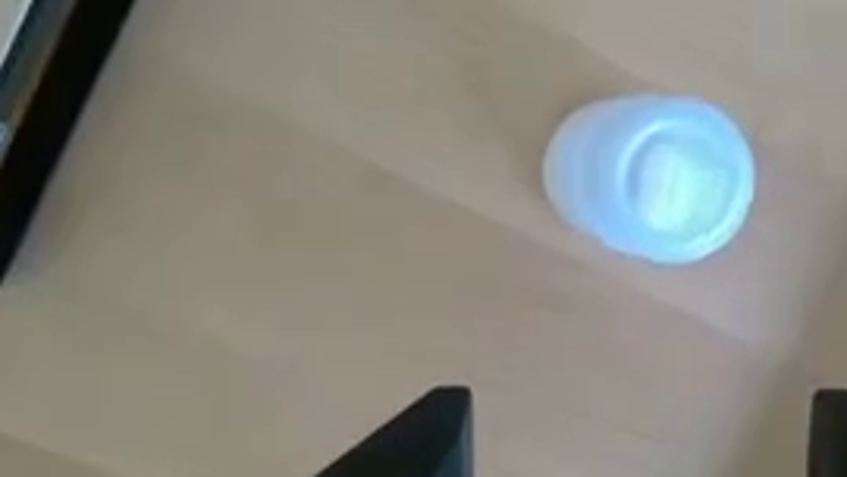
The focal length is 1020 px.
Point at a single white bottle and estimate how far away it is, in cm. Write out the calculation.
Position in the image: (650, 174)
Edges: (649, 95), (649, 258)
Size in the image = 258 - 95 = 163 px
Physical size ≈ 3.2 cm
Depth = focal length × physical size / size in the image = 1020 × 3.2 / 163 = 20.0 cm
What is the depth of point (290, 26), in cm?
23.7
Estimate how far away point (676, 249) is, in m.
0.20
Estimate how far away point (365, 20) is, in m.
0.24
